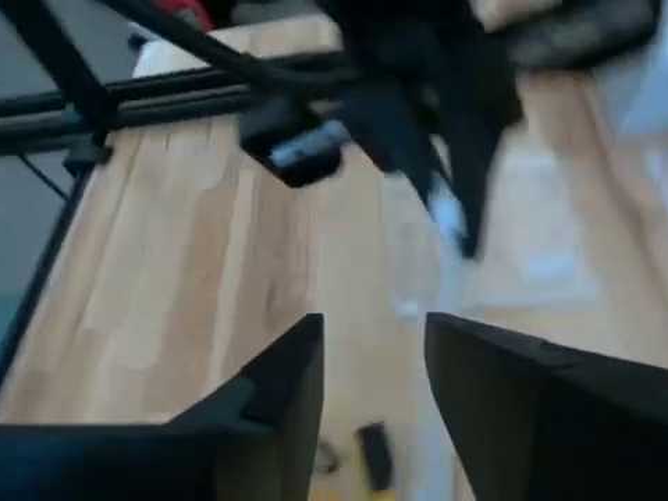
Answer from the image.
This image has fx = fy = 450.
(1) How far does the spot at pixel (199, 297) sit from the spot at pixel (302, 358), in centimeters?
Solution: That's roughly 34.4 cm.
(2) How far does the spot at pixel (260, 149) sit from the spot at pixel (536, 96), in centimeters?
Solution: That's roughly 37.0 cm.
(3) How far does the spot at pixel (270, 231) sit from the spot at pixel (43, 291), in centimeters?
Solution: That's roughly 23.0 cm.
(4) Tell me how far into the scene the spot at pixel (302, 358) sits, measured from the camera. Measure in centimeters.
Solution: 7.7 cm.
(5) Depth of the spot at pixel (536, 96) from the viewer, in centimeters?
Solution: About 47.1 cm.
(6) what's the gap in depth from the spot at pixel (260, 149) to the spot at pixel (270, 231)
Measure in centimeters.
Solution: by 21.0 cm
(7) Report the depth value at the spot at pixel (93, 231). Measure in centimeters.
Solution: Maybe 46.7 cm.
